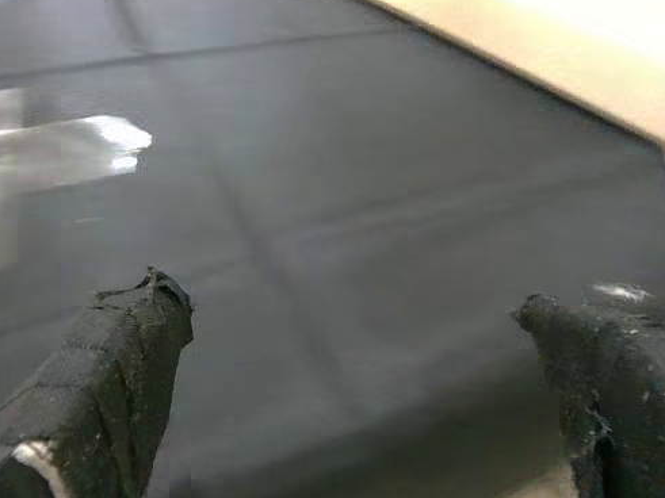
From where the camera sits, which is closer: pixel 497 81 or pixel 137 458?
pixel 137 458

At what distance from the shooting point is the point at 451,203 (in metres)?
0.248

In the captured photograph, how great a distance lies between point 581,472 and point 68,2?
1.554 feet

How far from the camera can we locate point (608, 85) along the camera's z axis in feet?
0.933

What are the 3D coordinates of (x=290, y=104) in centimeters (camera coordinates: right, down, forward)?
(-2.5, -8.4, 32.2)

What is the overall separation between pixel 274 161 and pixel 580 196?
14.5 centimetres

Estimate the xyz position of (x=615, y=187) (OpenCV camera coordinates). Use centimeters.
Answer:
(13.2, -2.9, 25.9)

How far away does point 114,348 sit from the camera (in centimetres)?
7.4

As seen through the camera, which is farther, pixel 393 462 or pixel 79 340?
pixel 393 462

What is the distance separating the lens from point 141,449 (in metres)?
0.079

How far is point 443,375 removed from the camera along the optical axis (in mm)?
176

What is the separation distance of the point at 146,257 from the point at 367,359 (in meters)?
0.097

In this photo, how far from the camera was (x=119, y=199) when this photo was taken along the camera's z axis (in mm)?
244

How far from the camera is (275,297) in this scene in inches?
7.88

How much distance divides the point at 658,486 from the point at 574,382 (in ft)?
0.069

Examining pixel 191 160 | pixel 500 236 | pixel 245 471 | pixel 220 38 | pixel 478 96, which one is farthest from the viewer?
pixel 220 38

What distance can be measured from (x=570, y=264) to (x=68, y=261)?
19.6 centimetres

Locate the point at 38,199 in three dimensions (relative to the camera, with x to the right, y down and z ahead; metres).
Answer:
(-0.130, -0.022, 0.241)

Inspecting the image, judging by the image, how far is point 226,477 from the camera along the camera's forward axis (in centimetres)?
15.0

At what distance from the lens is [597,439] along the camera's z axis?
8.1 centimetres

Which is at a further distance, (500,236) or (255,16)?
(255,16)

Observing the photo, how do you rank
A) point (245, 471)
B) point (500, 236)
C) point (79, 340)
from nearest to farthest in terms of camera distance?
point (79, 340) → point (245, 471) → point (500, 236)

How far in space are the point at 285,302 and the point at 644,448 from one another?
138 millimetres
